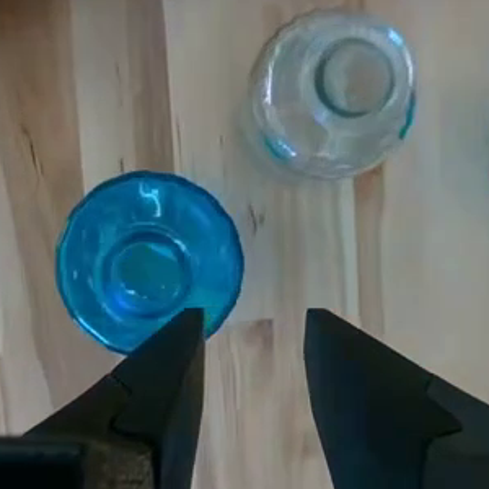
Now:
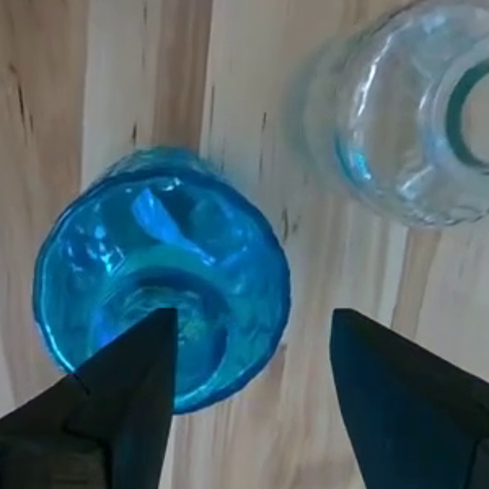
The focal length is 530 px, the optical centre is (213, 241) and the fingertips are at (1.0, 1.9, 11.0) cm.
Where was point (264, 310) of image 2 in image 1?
[219, 267]
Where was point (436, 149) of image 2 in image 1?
[318, 112]
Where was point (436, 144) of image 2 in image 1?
[317, 108]
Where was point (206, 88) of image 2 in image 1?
[171, 121]
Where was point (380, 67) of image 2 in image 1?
[275, 70]
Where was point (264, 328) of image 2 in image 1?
[223, 283]
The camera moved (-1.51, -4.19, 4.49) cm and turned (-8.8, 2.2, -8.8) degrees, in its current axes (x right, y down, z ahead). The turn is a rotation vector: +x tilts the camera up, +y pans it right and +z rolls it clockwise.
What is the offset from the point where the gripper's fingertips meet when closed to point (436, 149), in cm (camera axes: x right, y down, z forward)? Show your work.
Same point in image 1: (318, 112)
Lens distortion: small
Corrected for the turn = (318, 112) rotated by (8.8, -2.2, 8.8) degrees = (327, 41)
Disparity in x = 327 - 436 = -109 px
Pixels from centre = 327 - 213 = 114 px
Depth = (focal length · move right - pixels from centre · move ahead) / disparity = (530 · (-1.51) - 114 · 4.49) / (-109) = (-800.3 - 511.86) / (-109) = -1312.16 / (-109) = 12.0 cm
Right of the camera = (x - centre x) · depth / focal length = (436 - 213) · 12.0 / 530 = 5.0 cm
Down from the camera = (y - centre y) · depth / focal length = (149 - 241) · 12.0 / 530 = -2.1 cm
Offset = (right, down, depth) - fingertips = (5.0, -2.1, 12.0) - (1.0, 1.9, 11.0) = (4.0, -4.0, 1.0) cm
If I closed now, would that point be between the fingertips? no
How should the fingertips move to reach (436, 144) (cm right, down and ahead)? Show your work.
Same point in image 1: (317, 108)
Lens distortion: small
Corrected for the turn = (317, 108) rotated by (8.8, -2.2, 8.8) degrees = (327, 36)
Disparity in x = 327 - 436 = -109 px
Pixels from centre = 327 - 213 = 114 px
Depth = (focal length · move right - pixels from centre · move ahead) / disparity = (530 · (-1.51) - 114 · 4.49) / (-109) = (-800.3 - 511.86) / (-109) = -1312.16 / (-109) = 12.0 cm
Right of the camera = (x - centre x) · depth / focal length = (436 - 213) · 12.0 / 530 = 5.0 cm
Down from the camera = (y - centre y) · depth / focal length = (144 - 241) · 12.0 / 530 = -2.2 cm
Offset = (right, down, depth) - fingertips = (5.0, -2.2, 12.0) - (1.0, 1.9, 11.0) = (4.0, -4.1, 1.0) cm
If I closed now, would that point be between the fingertips? no
